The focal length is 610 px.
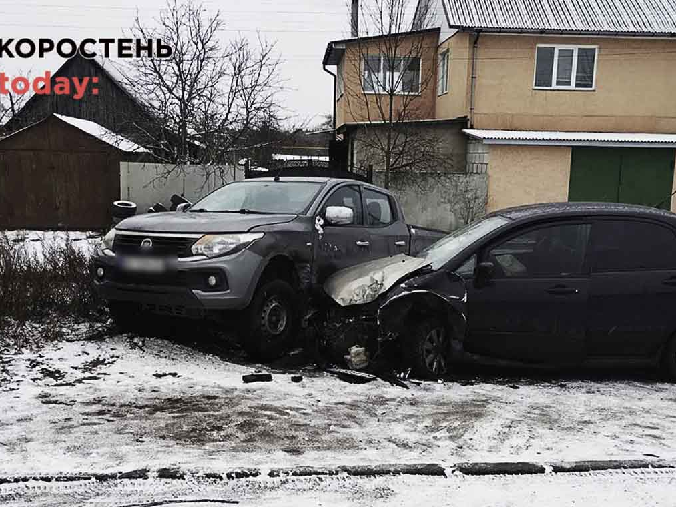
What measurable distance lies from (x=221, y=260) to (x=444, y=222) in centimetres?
1387

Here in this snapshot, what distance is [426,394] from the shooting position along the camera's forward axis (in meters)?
4.85

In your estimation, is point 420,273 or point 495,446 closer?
point 495,446

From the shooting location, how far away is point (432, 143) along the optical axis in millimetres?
19182

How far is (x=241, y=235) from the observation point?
5624mm

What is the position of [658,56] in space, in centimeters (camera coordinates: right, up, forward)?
(1037, 637, 1953)

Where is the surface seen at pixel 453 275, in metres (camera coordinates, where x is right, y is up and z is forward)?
(1.00, -0.19, 5.27)

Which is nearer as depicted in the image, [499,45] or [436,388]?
[436,388]

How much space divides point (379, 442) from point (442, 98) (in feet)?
63.9

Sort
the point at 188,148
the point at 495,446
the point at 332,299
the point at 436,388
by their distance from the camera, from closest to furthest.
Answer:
the point at 495,446, the point at 436,388, the point at 332,299, the point at 188,148

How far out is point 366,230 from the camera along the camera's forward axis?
7.35 metres

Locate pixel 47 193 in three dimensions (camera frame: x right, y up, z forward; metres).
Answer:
(-8.49, 1.75, 17.81)

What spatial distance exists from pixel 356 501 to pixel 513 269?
2859 millimetres

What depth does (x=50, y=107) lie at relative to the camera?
37505 mm

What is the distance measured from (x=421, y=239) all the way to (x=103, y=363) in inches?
188

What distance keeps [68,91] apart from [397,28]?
1006 inches

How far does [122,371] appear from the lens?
521 centimetres

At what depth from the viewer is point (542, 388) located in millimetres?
5163

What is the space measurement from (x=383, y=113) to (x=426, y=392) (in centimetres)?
1706

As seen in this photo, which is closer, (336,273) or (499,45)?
(336,273)

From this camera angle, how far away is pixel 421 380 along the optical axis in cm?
517

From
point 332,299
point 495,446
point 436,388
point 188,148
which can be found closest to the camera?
point 495,446

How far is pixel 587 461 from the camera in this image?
3667 mm
